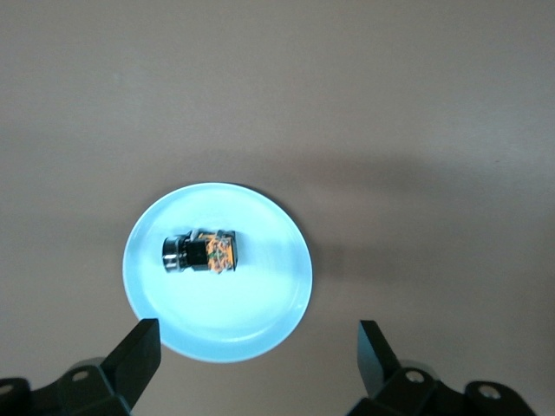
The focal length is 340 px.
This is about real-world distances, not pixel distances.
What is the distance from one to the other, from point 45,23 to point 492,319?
526 mm

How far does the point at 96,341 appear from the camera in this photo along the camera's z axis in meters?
0.367

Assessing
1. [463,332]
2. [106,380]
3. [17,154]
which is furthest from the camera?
[463,332]

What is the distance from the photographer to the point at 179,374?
0.374 m

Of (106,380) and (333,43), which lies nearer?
(106,380)

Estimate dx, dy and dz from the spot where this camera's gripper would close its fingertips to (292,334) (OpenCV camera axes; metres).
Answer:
(0.024, 0.071, 0.197)

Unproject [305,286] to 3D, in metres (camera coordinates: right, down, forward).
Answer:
(0.025, 0.074, 0.334)

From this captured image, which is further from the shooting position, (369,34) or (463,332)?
(463,332)

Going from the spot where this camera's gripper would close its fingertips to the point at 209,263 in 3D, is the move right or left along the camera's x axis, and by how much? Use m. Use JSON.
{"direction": "left", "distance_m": 0.056}

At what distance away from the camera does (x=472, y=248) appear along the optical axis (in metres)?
0.338

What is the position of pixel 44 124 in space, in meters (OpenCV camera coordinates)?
(-0.228, -0.085, 0.322)

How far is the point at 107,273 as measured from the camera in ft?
1.154

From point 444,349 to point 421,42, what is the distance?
1.023 feet

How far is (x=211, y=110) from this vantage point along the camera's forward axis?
1.040ft

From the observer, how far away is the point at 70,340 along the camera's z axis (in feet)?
1.206

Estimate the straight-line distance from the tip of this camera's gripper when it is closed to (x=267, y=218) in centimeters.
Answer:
17.5

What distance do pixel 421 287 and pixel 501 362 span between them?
0.422ft

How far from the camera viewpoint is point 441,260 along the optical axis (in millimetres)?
341

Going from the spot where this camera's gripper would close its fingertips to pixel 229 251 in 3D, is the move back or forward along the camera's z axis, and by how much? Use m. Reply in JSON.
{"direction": "forward", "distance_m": 0.151}

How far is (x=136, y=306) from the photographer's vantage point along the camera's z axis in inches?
13.36

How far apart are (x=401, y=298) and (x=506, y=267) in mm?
111

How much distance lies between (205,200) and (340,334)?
0.200 metres

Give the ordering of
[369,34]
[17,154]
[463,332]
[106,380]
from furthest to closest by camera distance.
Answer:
[463,332], [17,154], [369,34], [106,380]

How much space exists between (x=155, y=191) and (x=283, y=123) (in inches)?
5.60

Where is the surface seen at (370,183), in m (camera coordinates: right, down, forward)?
(0.088, -0.028, 0.327)

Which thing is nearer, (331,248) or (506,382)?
(331,248)

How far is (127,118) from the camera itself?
320 mm
